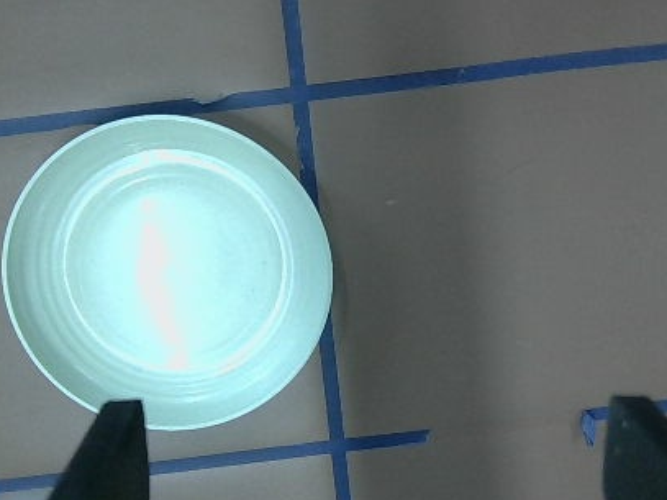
Question: Is the point at <569, 477> in excess of 120 cm from the lens?
Answer: No

Question: How distant is the point at <151, 138> from the point at <569, 477> (centimetres)?
Answer: 36.2 cm

Question: Compute the depth of the point at <525, 143> in camera coordinates. [centimetres]
Answer: 47.8 cm

Question: Looking at this photo, what's the depth of the point at <284, 215> (centimetres)?
Answer: 46.6 cm

